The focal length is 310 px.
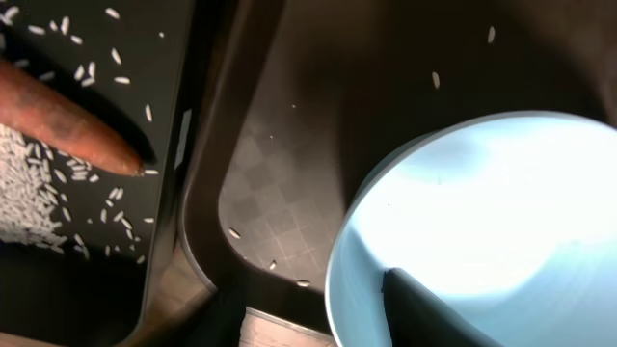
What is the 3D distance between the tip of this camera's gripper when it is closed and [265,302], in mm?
71

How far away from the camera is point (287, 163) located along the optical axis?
143 mm

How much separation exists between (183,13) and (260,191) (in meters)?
0.08

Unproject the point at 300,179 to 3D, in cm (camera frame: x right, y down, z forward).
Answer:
(-0.5, 0.3, 14.5)

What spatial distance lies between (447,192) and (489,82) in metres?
0.05

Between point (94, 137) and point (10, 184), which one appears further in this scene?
point (10, 184)

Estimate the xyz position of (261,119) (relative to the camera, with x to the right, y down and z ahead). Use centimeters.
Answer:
(-2.2, -2.4, 13.8)

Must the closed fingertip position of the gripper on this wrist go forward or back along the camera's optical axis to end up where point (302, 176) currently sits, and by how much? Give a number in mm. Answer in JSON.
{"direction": "forward", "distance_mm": 49}

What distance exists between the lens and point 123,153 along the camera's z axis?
0.13 meters

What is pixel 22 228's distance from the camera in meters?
0.15

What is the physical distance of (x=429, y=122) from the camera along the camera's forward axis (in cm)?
13.7

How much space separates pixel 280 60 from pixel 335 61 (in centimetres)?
2.3

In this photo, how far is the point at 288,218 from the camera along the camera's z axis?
0.493 ft

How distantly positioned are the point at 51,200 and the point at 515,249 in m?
0.21

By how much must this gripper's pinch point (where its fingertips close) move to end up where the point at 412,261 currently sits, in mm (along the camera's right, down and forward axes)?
(45, 5, 41)

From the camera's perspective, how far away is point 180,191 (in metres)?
0.13

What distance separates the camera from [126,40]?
0.423ft

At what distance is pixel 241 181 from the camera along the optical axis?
0.15 metres

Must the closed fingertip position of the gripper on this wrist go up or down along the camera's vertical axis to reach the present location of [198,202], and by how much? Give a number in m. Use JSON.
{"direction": "up", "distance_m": 0.021}

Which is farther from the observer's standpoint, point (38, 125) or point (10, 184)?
point (10, 184)

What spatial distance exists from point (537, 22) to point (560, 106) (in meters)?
0.04

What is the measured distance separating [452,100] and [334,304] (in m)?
0.10

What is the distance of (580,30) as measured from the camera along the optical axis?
0.411 ft

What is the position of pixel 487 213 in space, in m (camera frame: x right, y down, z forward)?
(0.071, 0.016, 0.125)
